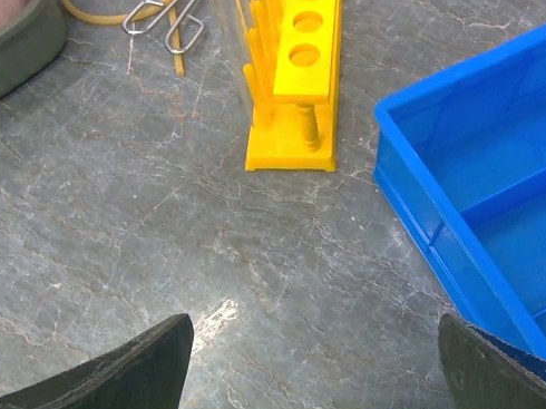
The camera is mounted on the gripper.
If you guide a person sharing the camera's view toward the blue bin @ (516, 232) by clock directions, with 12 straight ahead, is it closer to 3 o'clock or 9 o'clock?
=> 3 o'clock.
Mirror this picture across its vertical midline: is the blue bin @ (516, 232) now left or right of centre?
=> Left.
